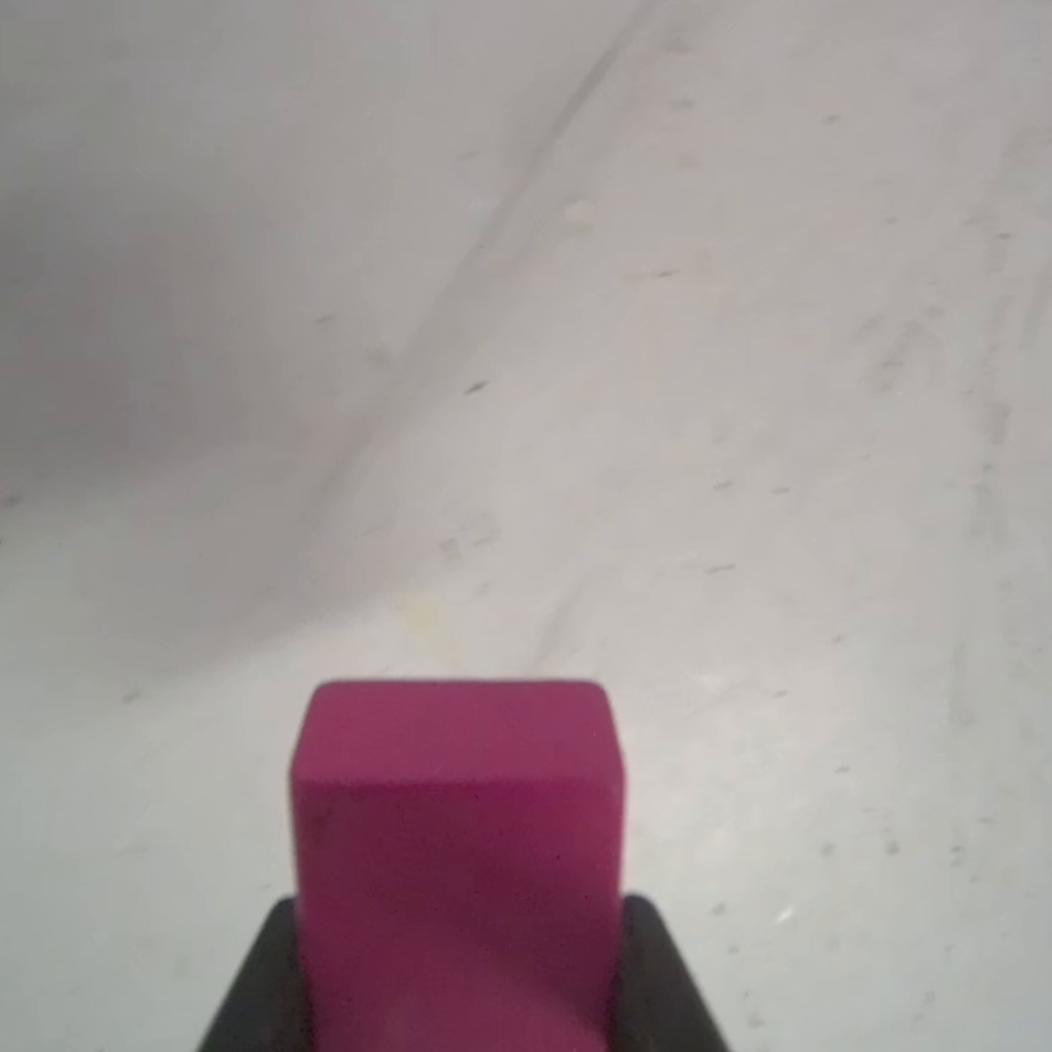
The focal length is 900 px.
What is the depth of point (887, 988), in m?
0.19
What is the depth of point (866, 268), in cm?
16.6
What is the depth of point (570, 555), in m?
0.16
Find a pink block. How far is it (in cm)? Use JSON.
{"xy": [458, 783], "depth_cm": 7.4}
